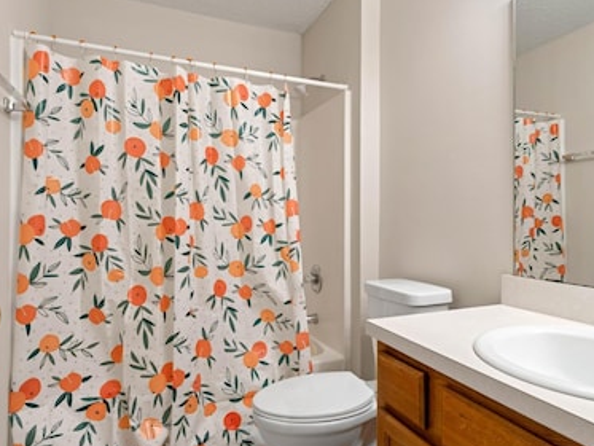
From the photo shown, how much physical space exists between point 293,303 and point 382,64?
133 centimetres

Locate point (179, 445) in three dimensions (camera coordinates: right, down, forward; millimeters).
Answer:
(-490, 948, 1784)

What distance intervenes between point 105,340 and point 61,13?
1.90 m

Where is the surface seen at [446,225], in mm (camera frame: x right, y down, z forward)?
(640, 9, 1659)

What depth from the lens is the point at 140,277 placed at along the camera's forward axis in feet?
5.92

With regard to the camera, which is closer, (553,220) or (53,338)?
(553,220)

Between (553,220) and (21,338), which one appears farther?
(21,338)

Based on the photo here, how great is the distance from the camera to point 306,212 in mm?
2828

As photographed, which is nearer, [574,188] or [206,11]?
[574,188]

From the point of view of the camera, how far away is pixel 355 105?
86.0 inches

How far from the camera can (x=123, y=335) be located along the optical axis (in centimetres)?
176

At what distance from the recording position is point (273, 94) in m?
2.03

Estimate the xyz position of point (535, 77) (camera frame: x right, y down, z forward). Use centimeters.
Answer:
(78, -47, 125)

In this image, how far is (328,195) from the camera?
2471 mm

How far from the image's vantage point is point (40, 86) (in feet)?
5.53

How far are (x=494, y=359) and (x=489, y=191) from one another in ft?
2.79

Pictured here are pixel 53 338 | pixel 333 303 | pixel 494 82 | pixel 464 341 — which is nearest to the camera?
pixel 464 341

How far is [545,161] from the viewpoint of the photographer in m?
1.24

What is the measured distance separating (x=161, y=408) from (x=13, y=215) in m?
0.98

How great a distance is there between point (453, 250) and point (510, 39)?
81 centimetres

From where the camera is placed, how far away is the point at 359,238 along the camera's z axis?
214 centimetres

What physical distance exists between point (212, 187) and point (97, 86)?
61cm

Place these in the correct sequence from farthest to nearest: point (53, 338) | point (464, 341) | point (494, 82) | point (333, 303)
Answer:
point (333, 303) → point (53, 338) → point (494, 82) → point (464, 341)
